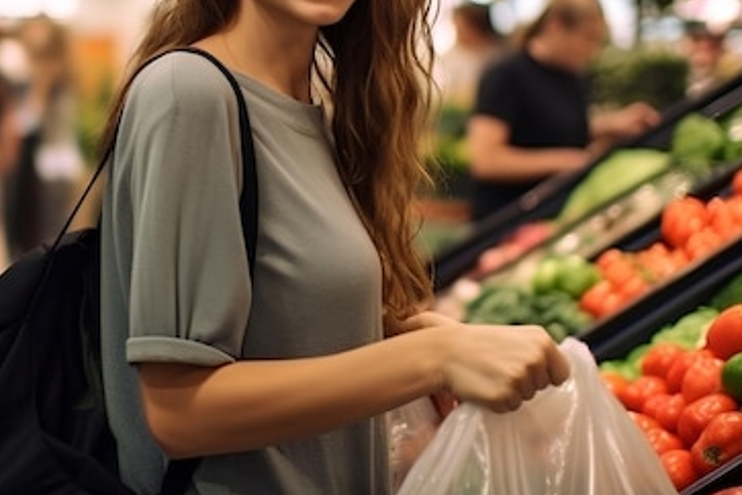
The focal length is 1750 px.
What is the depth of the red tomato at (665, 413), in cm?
324.8
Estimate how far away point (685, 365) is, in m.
3.363
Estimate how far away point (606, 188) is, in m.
5.984
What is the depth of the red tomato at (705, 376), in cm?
323.6
